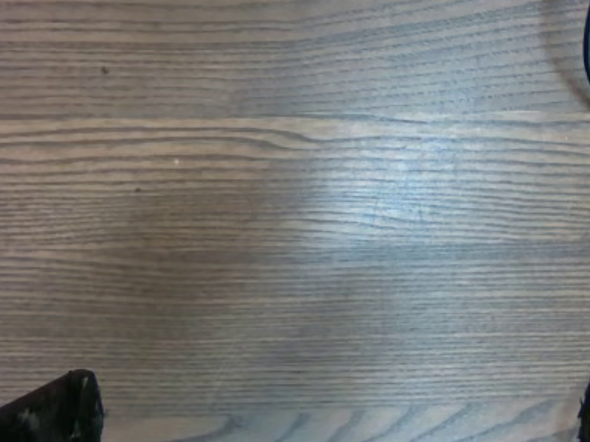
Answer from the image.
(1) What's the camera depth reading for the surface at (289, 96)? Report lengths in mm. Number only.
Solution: 270
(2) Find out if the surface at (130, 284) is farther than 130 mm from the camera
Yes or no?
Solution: yes
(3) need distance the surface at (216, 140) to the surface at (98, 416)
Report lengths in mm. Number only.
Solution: 190
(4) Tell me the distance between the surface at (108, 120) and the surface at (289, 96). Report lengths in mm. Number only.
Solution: 97
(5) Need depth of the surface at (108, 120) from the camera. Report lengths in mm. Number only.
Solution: 274
